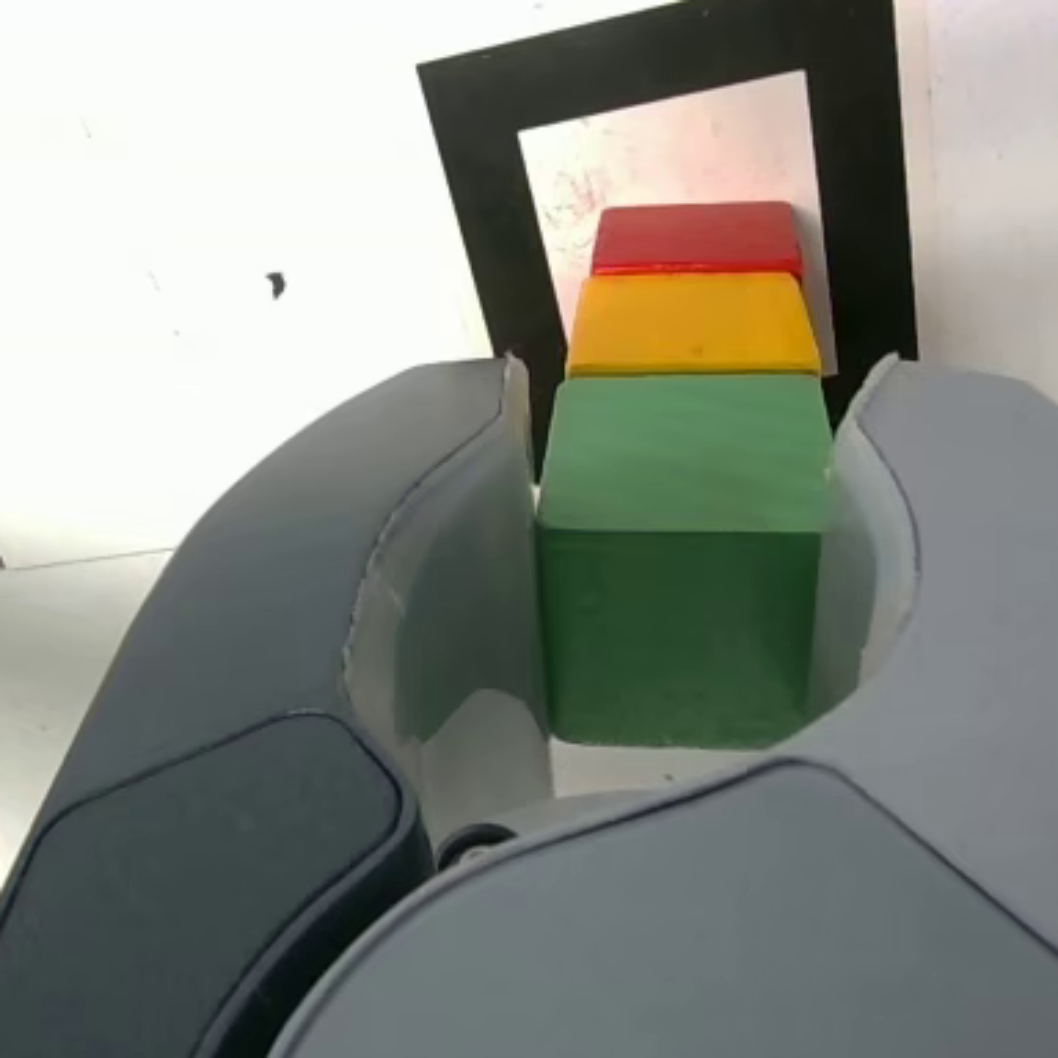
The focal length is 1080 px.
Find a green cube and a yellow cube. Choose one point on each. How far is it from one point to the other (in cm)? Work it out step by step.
Green cube: pixel (681, 494), depth ~ 12.8 cm
Yellow cube: pixel (640, 323), depth ~ 17.4 cm
Gap in the image plane ~ 2.6 cm
Depth gap = 17.4 - 12.8 = 4.6 cm
Distance = sqrt(gap in the image plane**2 + depth gap**2) = sqrt(2.6**2 + 4.6**2) = 5.3 cm
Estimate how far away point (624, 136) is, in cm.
23.1
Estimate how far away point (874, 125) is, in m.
0.224
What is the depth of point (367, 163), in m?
0.241
